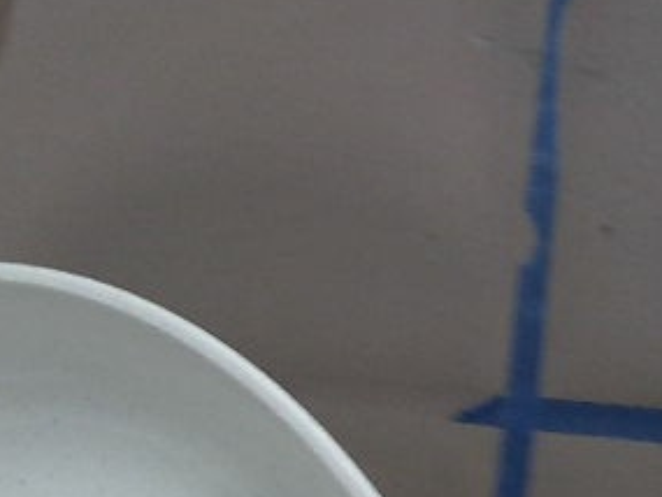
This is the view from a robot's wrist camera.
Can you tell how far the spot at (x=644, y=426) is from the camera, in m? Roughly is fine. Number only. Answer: 0.30
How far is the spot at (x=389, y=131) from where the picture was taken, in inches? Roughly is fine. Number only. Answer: 14
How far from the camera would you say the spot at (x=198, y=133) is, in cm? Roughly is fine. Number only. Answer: 38
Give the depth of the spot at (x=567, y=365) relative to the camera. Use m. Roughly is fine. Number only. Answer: 0.31
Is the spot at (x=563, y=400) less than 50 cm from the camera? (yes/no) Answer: Yes.
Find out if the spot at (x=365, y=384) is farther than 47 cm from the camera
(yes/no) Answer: No.
